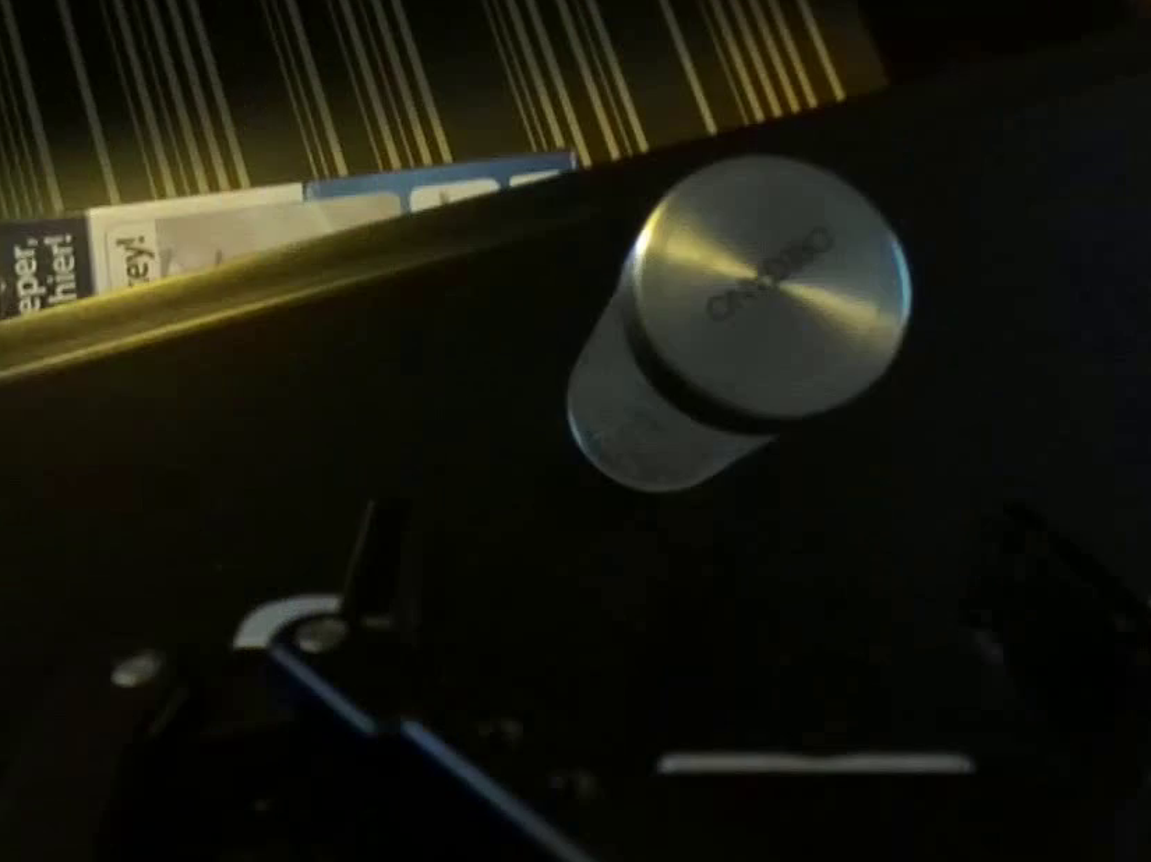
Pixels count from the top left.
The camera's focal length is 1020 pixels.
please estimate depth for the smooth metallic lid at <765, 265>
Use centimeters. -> 15.9 cm.
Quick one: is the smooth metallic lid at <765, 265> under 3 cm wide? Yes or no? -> no
